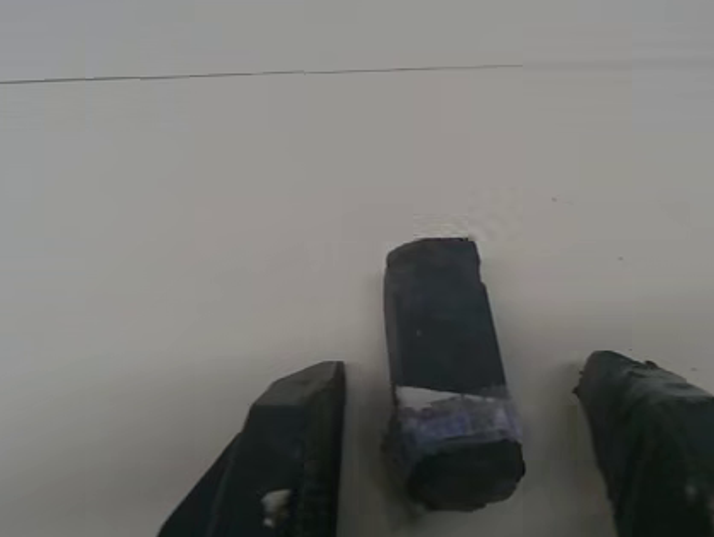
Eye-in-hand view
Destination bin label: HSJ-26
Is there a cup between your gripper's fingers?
No, there isn't.
which one is more distant the point at (632, 430) or the point at (388, 308)
point at (388, 308)
From the camera, how far is the point at (634, 419)? [cm] Just the number.
8.3
What distance is there between the short dark grey stub at (450, 375) and the point at (433, 349)? [cm] Just the number.
0.5
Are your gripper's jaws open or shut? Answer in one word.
Open
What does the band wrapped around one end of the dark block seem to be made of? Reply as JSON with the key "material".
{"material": "tape"}
What is the direct line distance between the point at (443, 389) and the point at (573, 353)? [cm] Just the number.
3.1
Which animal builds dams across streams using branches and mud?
The beaver
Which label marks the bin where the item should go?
The item should go in the bin labelled HSJ-26.
